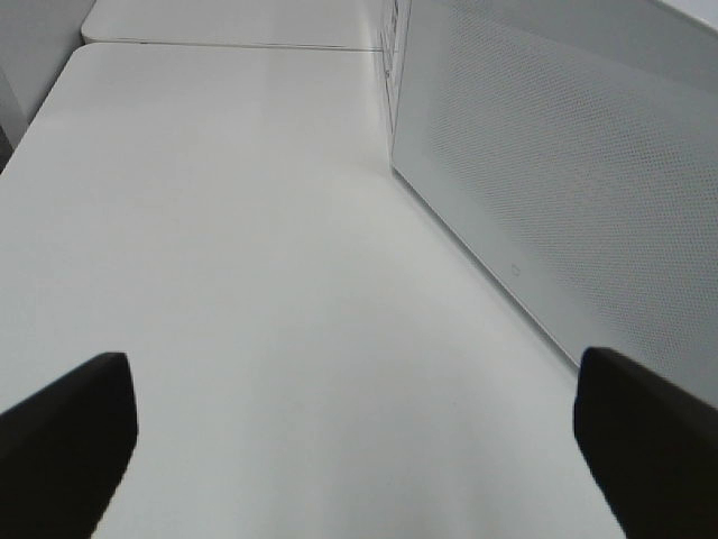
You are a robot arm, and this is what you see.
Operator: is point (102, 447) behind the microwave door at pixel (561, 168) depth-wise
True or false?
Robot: False.
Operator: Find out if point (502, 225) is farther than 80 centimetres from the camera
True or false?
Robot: False.
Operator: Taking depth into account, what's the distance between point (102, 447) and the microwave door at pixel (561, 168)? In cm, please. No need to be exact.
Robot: About 31 centimetres, straight-line.
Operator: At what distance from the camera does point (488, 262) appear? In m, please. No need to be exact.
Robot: About 0.45 metres.
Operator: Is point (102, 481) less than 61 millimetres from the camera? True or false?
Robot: False.
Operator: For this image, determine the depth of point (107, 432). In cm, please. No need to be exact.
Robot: Approximately 11 centimetres.
